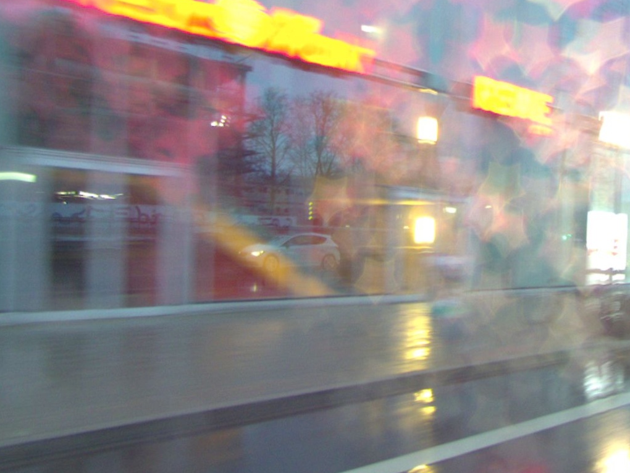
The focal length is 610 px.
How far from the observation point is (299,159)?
450 inches

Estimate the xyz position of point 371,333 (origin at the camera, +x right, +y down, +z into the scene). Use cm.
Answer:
(86, 140, 915)

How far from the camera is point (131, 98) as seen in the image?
988 cm

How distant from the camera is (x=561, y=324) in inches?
435

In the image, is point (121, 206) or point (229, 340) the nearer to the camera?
point (229, 340)

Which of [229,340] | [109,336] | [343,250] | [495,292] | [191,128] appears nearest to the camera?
[229,340]

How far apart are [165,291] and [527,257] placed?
9504 mm

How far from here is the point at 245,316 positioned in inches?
424

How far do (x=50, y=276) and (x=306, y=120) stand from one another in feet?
16.7

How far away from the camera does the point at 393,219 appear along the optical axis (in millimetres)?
12822

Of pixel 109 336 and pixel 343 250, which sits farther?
pixel 343 250

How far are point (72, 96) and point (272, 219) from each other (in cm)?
5823

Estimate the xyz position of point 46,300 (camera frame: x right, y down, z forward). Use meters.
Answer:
(-3.85, 0.90, 9.27)

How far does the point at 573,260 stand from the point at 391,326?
15580 millimetres

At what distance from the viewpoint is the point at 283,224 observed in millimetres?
68411

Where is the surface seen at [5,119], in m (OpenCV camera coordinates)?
(-4.26, -1.56, 8.98)

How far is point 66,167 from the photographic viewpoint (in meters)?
9.42

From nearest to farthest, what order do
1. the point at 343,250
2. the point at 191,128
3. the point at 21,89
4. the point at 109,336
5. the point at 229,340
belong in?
the point at 229,340, the point at 21,89, the point at 109,336, the point at 191,128, the point at 343,250

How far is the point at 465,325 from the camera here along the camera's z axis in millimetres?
9719

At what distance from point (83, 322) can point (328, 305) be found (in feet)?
14.5

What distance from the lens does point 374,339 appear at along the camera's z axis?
8.68 metres

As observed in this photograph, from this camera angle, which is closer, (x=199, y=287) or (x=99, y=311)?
(x=99, y=311)

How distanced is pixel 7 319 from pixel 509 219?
11216 millimetres
